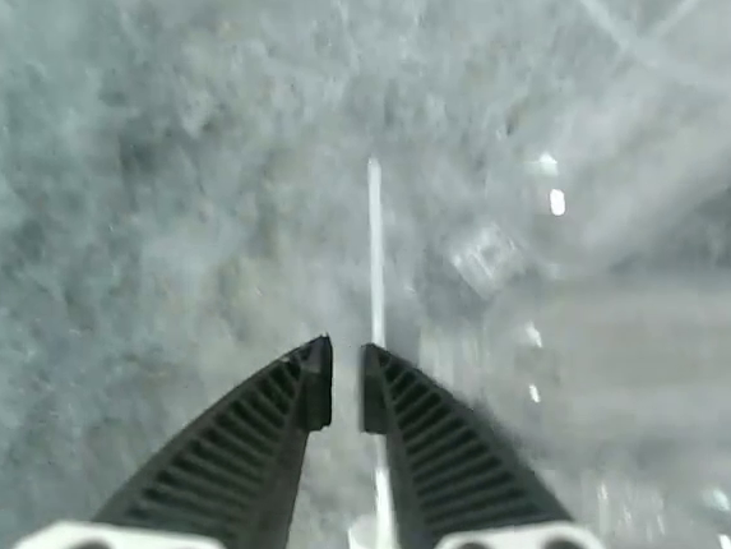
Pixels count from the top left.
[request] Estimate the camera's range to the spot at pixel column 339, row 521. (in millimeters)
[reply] Approx. 183 mm.
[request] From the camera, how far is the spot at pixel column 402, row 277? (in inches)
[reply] Approx. 6.7 in.
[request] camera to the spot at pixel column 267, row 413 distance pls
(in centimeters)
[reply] Approx. 11.0 cm.
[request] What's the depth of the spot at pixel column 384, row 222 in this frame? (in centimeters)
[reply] Approx. 17.0 cm.
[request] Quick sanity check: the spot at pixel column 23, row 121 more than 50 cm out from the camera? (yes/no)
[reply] No.
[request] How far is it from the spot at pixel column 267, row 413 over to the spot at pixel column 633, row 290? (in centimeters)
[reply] Approx. 10.7 cm.
